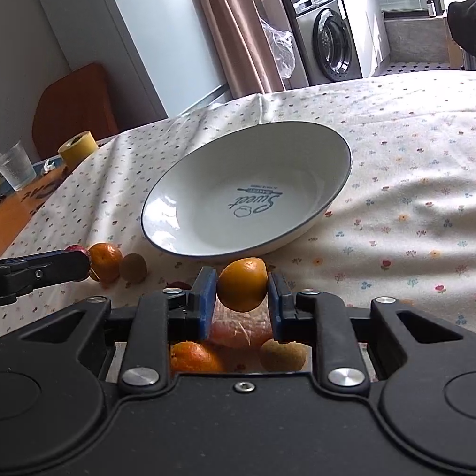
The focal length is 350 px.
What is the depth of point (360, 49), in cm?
210.6
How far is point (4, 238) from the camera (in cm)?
51.9
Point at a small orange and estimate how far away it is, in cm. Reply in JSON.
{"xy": [242, 284], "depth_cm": 12.9}
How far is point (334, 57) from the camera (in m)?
1.862
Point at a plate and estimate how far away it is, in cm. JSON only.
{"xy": [188, 202], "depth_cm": 37.1}
